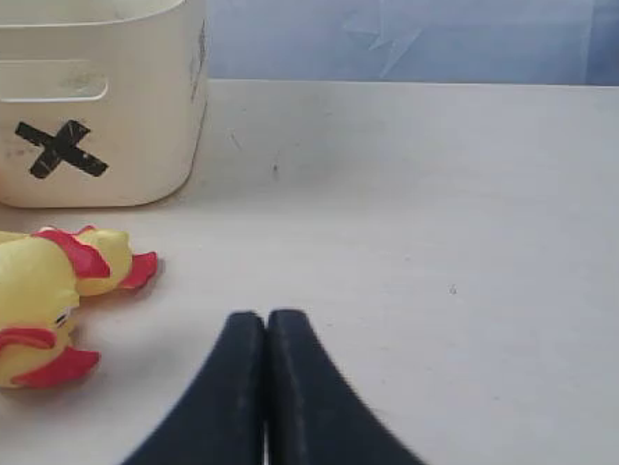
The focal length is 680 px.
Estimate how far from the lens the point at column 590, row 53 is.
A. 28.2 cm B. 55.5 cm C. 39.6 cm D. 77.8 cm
D. 77.8 cm
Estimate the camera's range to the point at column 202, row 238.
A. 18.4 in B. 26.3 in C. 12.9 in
A. 18.4 in
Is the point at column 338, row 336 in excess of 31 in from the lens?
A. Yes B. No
B. No
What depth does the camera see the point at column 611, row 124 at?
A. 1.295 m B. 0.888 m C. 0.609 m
C. 0.609 m
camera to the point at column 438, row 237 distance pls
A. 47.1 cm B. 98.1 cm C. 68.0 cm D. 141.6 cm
A. 47.1 cm
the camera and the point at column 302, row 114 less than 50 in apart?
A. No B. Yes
B. Yes
